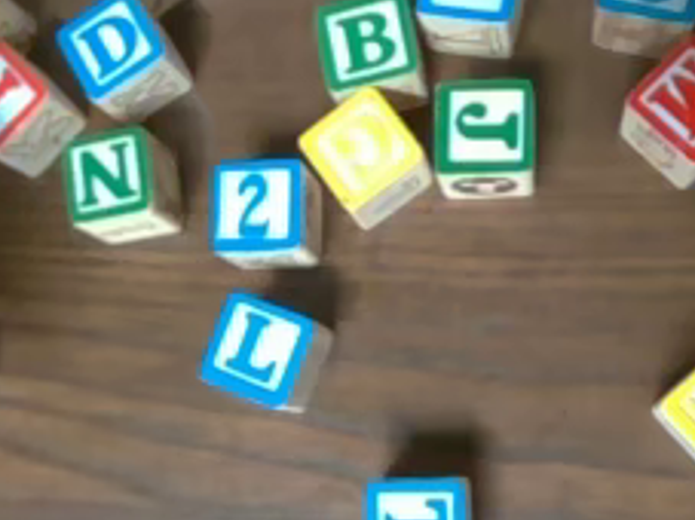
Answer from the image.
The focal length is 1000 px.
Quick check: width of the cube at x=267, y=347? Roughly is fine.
Roughly 4 cm.
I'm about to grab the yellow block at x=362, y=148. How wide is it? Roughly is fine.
Roughly 3 cm.
